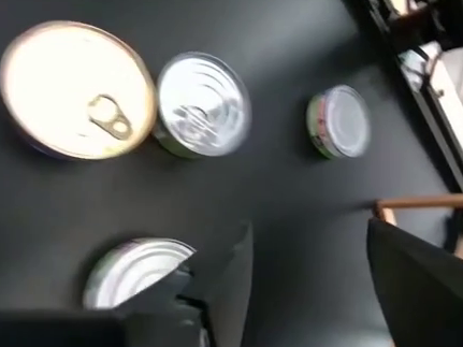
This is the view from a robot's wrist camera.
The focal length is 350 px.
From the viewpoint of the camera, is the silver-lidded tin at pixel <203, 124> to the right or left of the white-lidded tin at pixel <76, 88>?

Right.

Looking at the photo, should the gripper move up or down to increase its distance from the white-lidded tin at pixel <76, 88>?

Down.

